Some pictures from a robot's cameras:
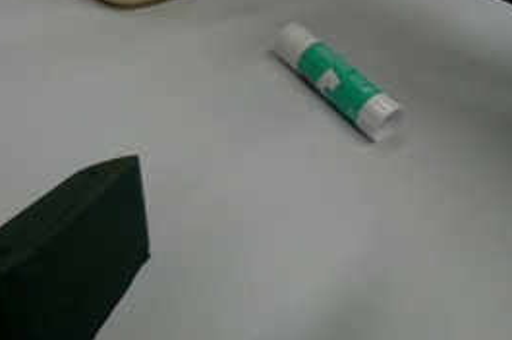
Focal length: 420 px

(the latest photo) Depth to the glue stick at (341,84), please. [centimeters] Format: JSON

{"estimate_cm": 24.8}

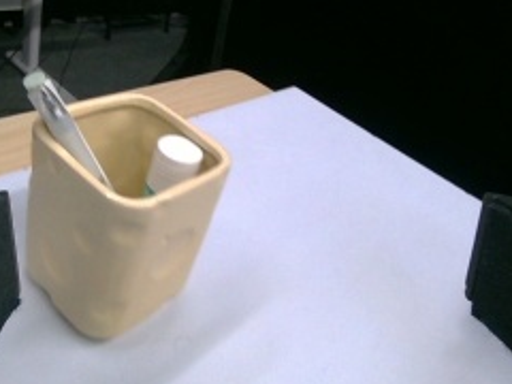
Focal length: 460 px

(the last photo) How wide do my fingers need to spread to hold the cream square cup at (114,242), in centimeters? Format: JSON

{"estimate_cm": 9.9}

